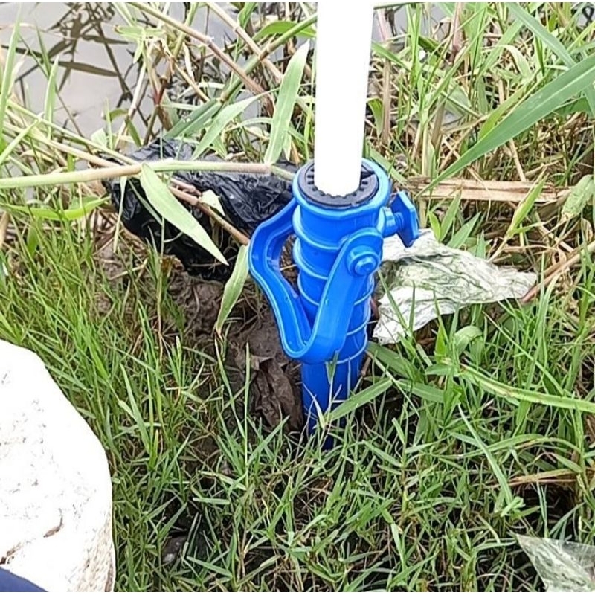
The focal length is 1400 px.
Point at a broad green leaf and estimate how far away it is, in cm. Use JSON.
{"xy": [286, 104], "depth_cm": 83.7}
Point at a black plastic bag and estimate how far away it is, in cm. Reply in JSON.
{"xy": [233, 198], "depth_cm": 90.0}
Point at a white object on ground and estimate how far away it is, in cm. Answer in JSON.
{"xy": [438, 284], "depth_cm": 87.6}
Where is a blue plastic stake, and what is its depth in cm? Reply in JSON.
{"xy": [329, 278], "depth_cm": 82.0}
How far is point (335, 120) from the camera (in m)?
0.774
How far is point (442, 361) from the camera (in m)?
0.832
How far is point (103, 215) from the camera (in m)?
1.014
